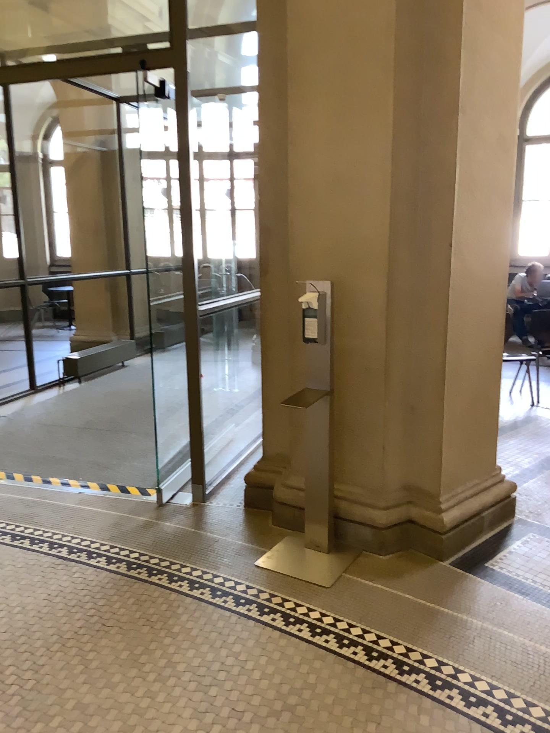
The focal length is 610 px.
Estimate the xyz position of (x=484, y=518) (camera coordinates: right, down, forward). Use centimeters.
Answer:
(110, 82, 324)

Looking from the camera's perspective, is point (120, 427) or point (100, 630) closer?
point (100, 630)

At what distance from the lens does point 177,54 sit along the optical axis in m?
3.13

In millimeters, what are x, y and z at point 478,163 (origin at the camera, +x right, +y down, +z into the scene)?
(947, -942, 2854)

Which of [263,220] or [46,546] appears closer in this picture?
[46,546]

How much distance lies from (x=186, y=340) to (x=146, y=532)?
1.06 m

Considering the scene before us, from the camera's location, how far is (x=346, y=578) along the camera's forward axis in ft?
9.10

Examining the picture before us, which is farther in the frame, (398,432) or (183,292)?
(183,292)

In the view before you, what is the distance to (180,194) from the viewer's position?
11.0 ft

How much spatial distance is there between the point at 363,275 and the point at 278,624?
159cm

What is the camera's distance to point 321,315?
2.77m

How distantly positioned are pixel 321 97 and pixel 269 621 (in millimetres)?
2334

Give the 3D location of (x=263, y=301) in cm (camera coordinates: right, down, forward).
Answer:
(-7, -37, 352)

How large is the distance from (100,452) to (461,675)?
3003 millimetres

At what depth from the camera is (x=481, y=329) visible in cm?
311

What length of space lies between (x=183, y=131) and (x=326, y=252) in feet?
3.40

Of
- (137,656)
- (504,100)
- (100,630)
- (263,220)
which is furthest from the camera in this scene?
(263,220)

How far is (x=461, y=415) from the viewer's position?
3.07 metres

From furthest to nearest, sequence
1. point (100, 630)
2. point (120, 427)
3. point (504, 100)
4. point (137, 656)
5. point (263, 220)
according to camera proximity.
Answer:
point (120, 427)
point (263, 220)
point (504, 100)
point (100, 630)
point (137, 656)

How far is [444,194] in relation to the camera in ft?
9.04

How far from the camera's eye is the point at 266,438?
11.8ft

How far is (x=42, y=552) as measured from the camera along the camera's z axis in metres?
3.05

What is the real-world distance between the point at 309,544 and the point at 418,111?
2.12m
